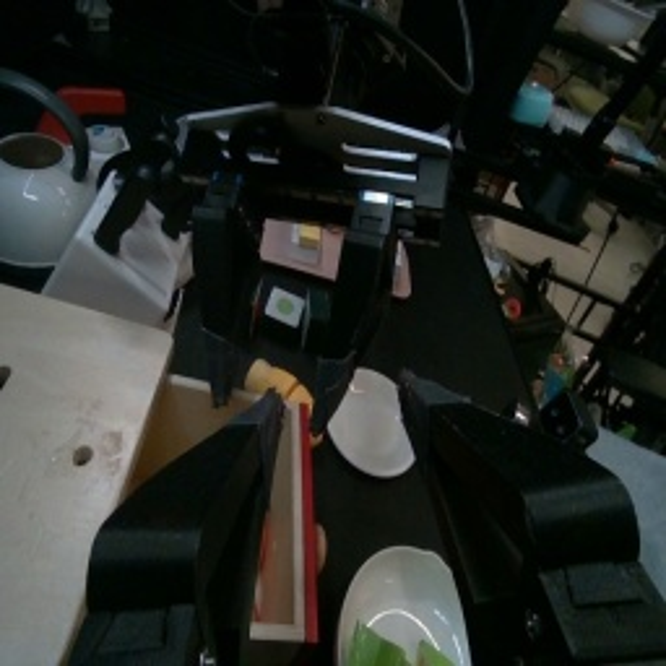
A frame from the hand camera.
Between the surface at x=230, y=638 and the surface at x=584, y=565, the lens is nearest to the surface at x=584, y=565.
In this image, the depth of the surface at x=180, y=539 is roughly 7.0cm.
From the lens, the surface at x=617, y=526 is about 7.2cm away.
In this image, the depth of the surface at x=136, y=560 is roughly 6.8cm.
A string stretched from the surface at x=584, y=565 to the surface at x=162, y=542 would measure 7.3cm.
The surface at x=597, y=550 sits 7.1cm from the camera.
In the real scene, the surface at x=617, y=526 and the surface at x=597, y=550 are separated by 0.5cm, point to point.
In camera coordinates, the surface at x=162, y=542 has a depth of 7.0cm.
